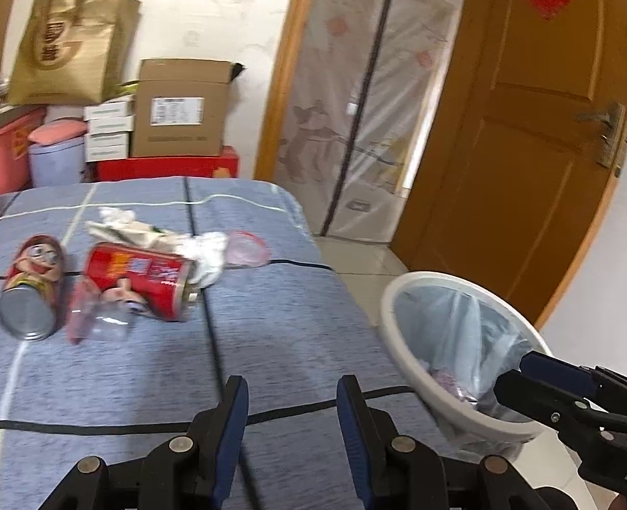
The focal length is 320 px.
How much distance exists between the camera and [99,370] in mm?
164

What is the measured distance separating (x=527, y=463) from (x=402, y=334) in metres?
0.844

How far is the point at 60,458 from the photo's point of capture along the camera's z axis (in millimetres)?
102

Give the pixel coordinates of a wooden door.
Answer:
(540, 122)

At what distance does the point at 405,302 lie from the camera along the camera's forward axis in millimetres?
367

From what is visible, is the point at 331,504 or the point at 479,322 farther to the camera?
the point at 479,322

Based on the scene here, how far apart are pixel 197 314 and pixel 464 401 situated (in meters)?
0.387

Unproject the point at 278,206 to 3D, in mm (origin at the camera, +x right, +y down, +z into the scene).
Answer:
(-53, -75, 483)

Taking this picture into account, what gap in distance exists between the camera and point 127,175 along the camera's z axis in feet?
2.353

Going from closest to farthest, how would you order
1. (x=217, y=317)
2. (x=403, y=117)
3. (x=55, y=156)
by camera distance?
(x=217, y=317) → (x=55, y=156) → (x=403, y=117)

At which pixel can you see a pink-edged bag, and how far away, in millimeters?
[247, 248], 322 millimeters

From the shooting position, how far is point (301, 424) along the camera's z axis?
170 mm

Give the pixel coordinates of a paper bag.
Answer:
(73,50)

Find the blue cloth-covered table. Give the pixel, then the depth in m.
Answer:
(278, 343), 0.228 m

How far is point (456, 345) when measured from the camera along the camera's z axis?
405 mm

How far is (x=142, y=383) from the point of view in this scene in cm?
16.7

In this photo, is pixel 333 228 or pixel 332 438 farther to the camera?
pixel 333 228

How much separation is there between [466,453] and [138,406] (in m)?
0.255

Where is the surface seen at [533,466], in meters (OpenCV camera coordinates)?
(0.733, 0.634, 0.659)

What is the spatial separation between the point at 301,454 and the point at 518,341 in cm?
34.6

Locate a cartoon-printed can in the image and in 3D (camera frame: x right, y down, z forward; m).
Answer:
(34,286), at (-0.191, 0.013, 0.154)

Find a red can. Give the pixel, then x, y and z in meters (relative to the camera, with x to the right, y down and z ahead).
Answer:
(140, 276), at (-0.120, 0.012, 0.197)

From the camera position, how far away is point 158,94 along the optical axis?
0.650 metres
